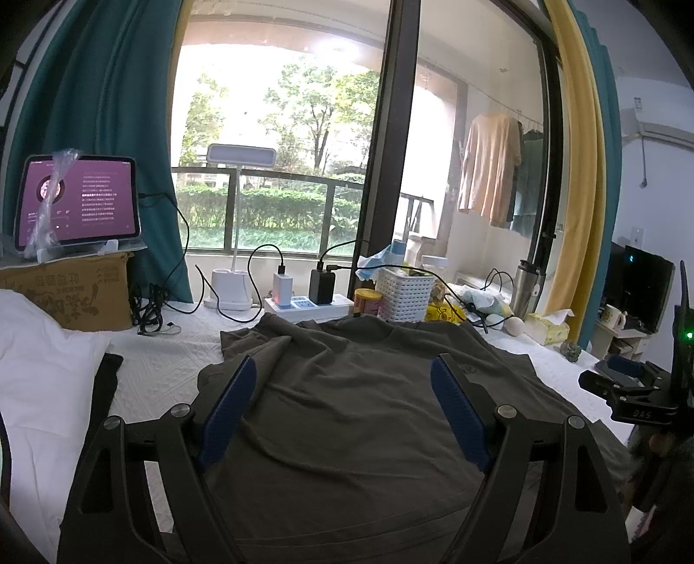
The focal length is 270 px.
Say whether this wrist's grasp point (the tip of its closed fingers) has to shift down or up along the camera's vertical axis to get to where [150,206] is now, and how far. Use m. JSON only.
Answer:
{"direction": "up", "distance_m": 0.181}

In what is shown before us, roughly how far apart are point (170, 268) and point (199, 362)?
0.776 feet

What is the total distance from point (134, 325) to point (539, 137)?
217.2cm

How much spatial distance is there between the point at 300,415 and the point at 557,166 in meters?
1.257

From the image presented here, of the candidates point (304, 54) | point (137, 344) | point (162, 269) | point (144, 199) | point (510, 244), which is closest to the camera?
point (137, 344)

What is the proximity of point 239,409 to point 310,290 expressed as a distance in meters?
0.476

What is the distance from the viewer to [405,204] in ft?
7.420

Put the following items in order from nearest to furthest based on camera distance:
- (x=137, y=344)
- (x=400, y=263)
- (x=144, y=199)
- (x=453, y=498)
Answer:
(x=453, y=498) < (x=137, y=344) < (x=144, y=199) < (x=400, y=263)

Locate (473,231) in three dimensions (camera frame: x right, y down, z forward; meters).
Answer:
(1.230, -0.498, 2.295)

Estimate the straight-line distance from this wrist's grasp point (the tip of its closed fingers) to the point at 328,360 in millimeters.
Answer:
268

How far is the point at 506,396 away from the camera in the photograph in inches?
12.80

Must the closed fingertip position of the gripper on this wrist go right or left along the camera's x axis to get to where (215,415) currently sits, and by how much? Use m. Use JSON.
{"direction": "left", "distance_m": 0.040}

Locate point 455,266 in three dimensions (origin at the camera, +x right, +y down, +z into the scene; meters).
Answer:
(1.055, -0.161, 2.378)

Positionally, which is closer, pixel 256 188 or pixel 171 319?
pixel 171 319

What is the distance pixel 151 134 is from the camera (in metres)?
0.333

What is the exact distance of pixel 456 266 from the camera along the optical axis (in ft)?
7.846

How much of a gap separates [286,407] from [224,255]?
1.782 metres

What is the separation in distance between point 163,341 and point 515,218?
2.192 meters

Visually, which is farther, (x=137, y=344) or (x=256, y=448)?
(x=137, y=344)

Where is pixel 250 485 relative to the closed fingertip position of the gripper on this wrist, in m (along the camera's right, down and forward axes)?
(-0.079, 0.137, 0.039)

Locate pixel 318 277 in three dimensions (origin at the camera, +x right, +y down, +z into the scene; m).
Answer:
(-0.052, -0.012, 0.543)

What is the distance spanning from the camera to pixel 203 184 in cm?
164.6

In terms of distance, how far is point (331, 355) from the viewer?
1.308ft

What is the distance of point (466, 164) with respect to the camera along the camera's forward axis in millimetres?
1589

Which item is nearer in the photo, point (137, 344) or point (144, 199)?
point (137, 344)

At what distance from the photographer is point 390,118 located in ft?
1.767

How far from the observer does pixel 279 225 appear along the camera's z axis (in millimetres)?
1941
